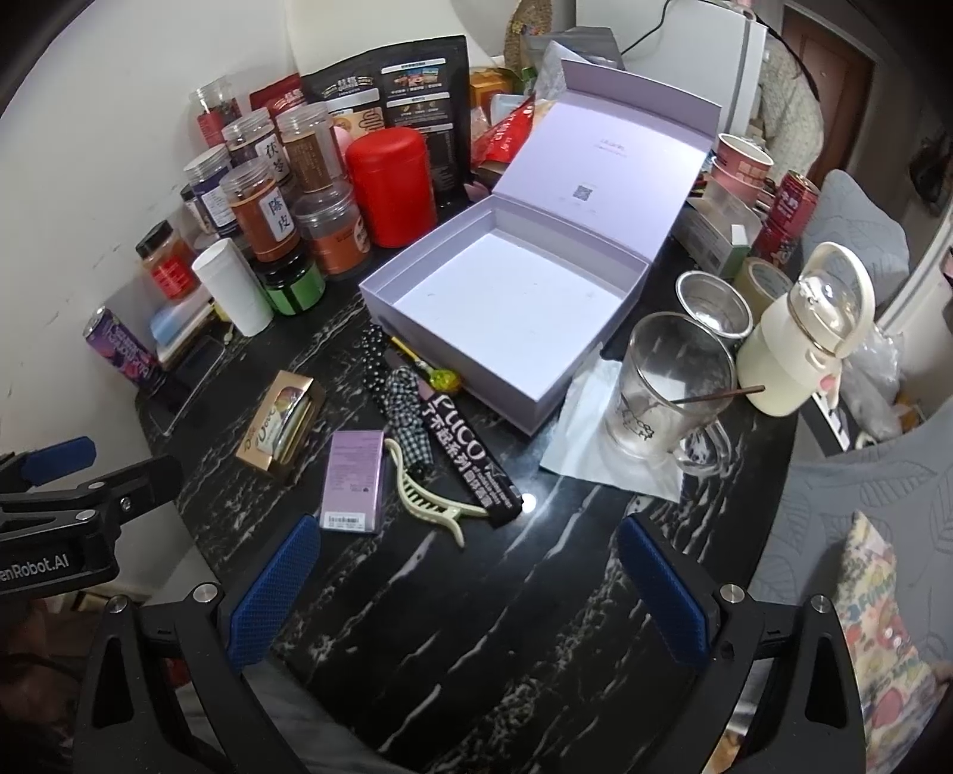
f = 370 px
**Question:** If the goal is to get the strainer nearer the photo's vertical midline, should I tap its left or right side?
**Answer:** right

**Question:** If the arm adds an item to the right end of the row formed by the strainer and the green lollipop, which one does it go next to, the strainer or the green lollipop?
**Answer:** the strainer

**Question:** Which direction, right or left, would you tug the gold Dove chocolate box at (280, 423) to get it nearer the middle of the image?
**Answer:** right

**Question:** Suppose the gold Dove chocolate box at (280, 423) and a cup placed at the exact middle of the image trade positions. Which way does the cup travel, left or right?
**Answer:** left

